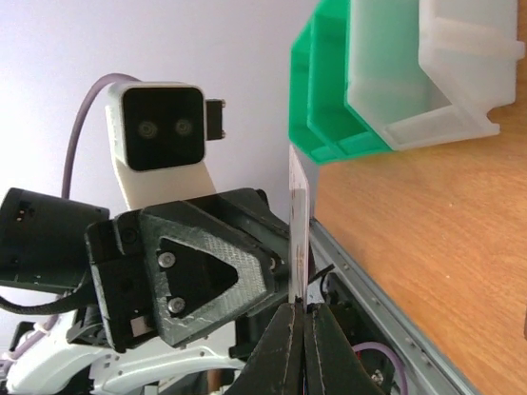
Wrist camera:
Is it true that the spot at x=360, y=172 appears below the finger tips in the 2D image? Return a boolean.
False
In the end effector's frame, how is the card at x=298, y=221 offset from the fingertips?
Left by 0.2 centimetres, up by 2.5 centimetres and forward by 0.7 centimetres
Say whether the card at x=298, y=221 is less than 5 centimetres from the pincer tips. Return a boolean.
True
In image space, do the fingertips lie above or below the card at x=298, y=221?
Below
